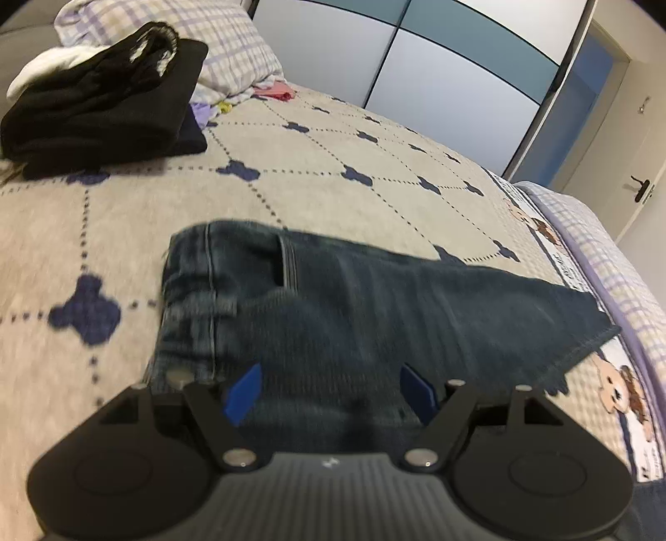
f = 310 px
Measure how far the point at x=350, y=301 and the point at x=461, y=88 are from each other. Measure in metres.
1.608
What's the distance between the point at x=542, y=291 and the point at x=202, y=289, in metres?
0.492
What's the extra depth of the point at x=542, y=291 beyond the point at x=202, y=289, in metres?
0.232
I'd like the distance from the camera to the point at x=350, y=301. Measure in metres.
0.236
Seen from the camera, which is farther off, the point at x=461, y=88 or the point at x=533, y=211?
point at x=461, y=88
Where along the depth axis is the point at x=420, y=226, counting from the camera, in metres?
0.448
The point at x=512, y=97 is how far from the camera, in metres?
1.198
